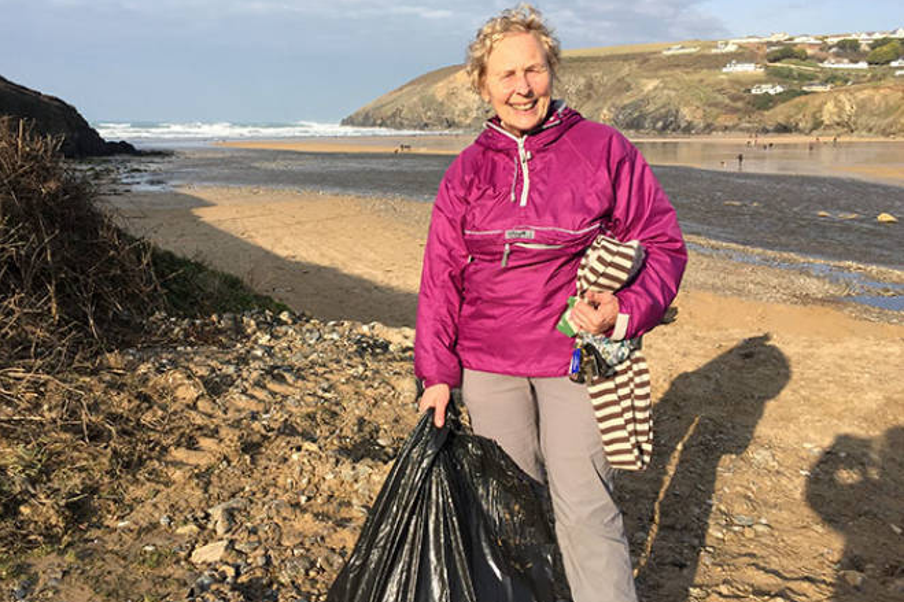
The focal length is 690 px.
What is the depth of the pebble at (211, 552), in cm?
262.7
